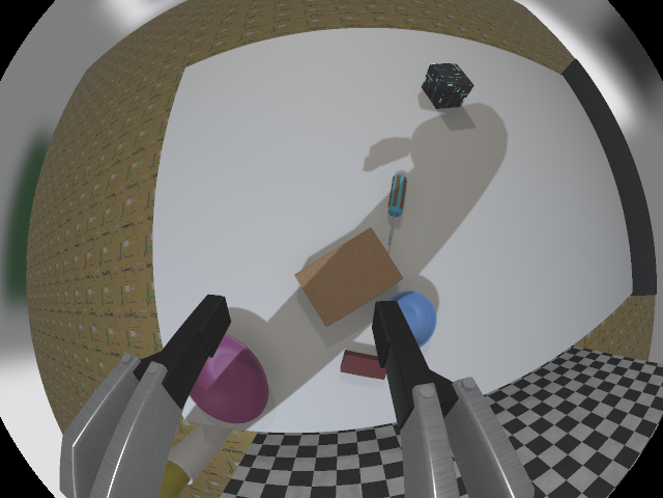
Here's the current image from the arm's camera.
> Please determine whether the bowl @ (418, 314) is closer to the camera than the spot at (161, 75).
Yes.
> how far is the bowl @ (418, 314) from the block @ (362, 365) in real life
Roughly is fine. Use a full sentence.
The segment joining the block @ (362, 365) and the bowl @ (418, 314) has a length of 11 centimetres.
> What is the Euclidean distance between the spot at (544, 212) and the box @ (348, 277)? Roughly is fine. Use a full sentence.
The 3D distance between the spot at (544, 212) and the box @ (348, 277) comes to 43 centimetres.
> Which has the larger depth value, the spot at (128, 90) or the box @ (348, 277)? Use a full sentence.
Comparing the box @ (348, 277) and the spot at (128, 90), the more distant object is the spot at (128, 90).
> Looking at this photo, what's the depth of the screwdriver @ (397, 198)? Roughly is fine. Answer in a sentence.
The distance between the camera and the screwdriver @ (397, 198) comes out to 32 centimetres.
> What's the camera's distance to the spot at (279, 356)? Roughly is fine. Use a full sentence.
The range from the camera to the spot at (279, 356) is 32 centimetres.
